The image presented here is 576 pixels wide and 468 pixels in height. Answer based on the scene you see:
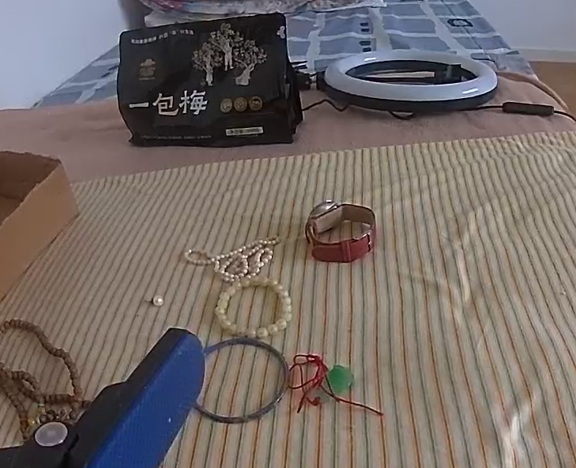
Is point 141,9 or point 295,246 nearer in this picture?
point 295,246

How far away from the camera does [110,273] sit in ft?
1.37

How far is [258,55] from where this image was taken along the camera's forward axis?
0.54m

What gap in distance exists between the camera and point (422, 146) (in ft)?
1.70

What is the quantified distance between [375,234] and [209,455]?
23.1 centimetres

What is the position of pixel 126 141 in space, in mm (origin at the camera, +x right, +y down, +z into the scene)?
(-230, -122, 644)

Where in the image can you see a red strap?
[342, 232]

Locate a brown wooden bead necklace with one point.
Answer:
(18, 383)

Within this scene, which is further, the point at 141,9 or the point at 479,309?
the point at 141,9

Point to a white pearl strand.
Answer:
(235, 258)

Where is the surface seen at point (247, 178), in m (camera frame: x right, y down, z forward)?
(-0.043, -0.058, 0.513)

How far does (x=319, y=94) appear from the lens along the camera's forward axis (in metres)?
0.69

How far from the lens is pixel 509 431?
0.813ft

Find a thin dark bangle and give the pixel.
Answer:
[243, 383]

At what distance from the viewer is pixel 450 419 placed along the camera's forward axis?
0.865 feet

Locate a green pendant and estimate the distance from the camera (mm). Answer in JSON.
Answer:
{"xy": [330, 383], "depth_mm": 300}

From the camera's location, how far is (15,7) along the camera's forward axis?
0.82m

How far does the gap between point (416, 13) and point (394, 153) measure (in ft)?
2.72

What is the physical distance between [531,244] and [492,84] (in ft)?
1.06

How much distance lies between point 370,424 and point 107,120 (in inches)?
24.62

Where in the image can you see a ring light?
[409,78]

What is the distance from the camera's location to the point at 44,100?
91.4cm

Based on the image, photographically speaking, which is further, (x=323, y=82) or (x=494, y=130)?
(x=323, y=82)
